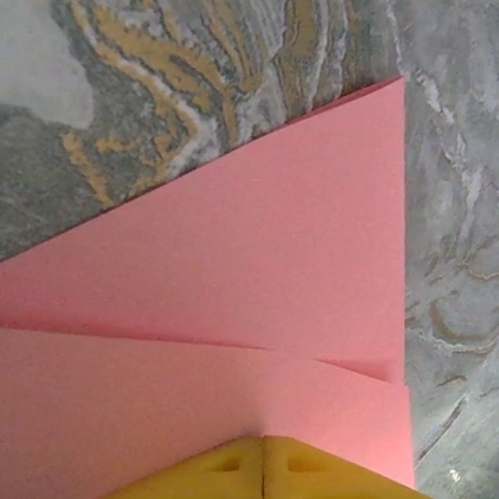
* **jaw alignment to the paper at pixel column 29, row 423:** 2.6 cm to the left, then 3.0 cm up
